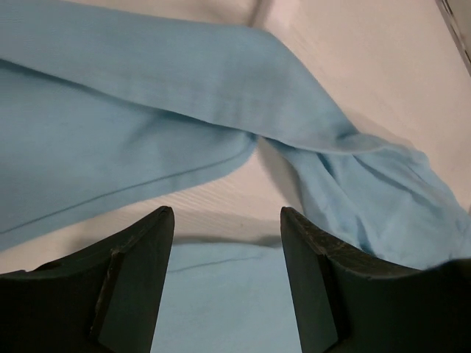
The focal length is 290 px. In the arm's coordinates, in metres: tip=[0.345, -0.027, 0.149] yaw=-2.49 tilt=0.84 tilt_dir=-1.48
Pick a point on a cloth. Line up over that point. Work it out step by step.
Cloth: pixel (126, 108)
Spot straight below the gripper: (158, 174)
Offset right in the image ~ -0.023 m
Offset up in the image ~ 0.056 m
Image right, in the arm's axes = (cos(yaw), sin(yaw)) = (cos(-2.49), sin(-2.49)) = (-0.795, -0.606)
Image up, in the arm's axes = (-sin(yaw), cos(yaw)) = (0.606, -0.795)
Move = offset right * image right + offset up * image up = -0.023 * (-0.795, -0.606) + 0.056 * (0.606, -0.795) = (0.052, -0.031) m
Target = tip + move = (0.345, -0.027) + (0.052, -0.031) = (0.397, -0.058) m
Length of the move = sqrt(0.052**2 + (-0.031)**2) = 0.061 m
Lined up already (within 0.02 m)? 0.061 >= 0.02, so no
